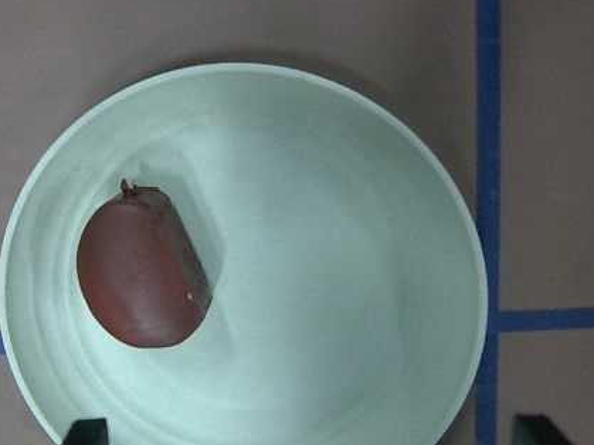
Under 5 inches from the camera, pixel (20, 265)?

no

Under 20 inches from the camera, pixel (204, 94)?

yes

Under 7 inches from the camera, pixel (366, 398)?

no

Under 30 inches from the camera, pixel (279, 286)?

yes

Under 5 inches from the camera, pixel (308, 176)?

no

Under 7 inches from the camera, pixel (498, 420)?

no

